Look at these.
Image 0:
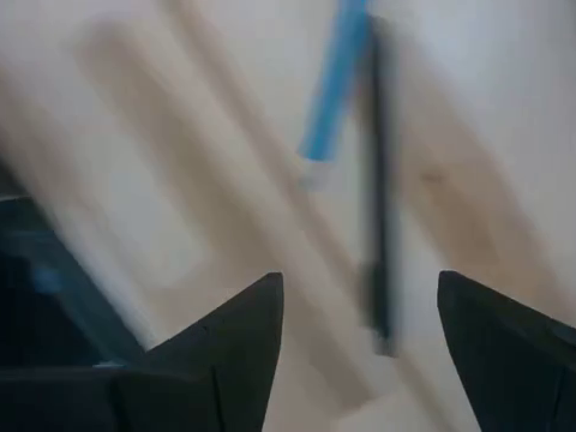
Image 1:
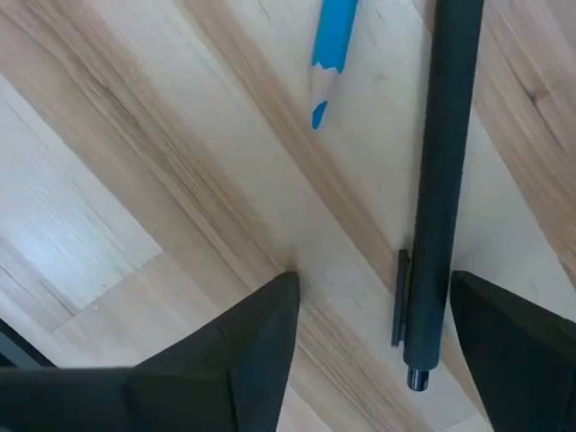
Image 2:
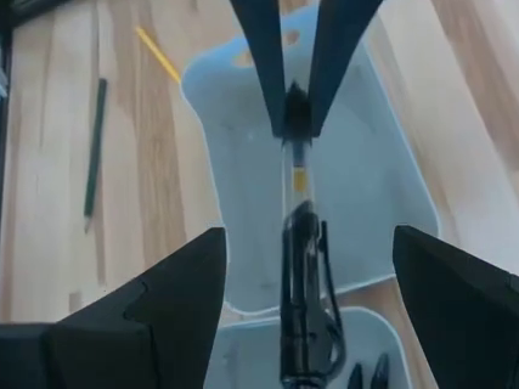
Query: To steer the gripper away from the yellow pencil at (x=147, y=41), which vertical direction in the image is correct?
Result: down
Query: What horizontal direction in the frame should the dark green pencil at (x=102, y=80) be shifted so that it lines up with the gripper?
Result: right
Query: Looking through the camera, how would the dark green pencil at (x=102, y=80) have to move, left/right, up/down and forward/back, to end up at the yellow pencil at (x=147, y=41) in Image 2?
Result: right: 5.4 centimeters; up: 4.2 centimeters; back: 0.7 centimeters
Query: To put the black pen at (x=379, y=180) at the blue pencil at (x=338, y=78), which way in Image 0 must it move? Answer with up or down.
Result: up
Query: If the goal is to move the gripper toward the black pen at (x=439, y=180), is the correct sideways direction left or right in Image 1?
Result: right
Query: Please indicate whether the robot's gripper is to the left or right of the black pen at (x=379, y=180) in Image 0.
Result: left
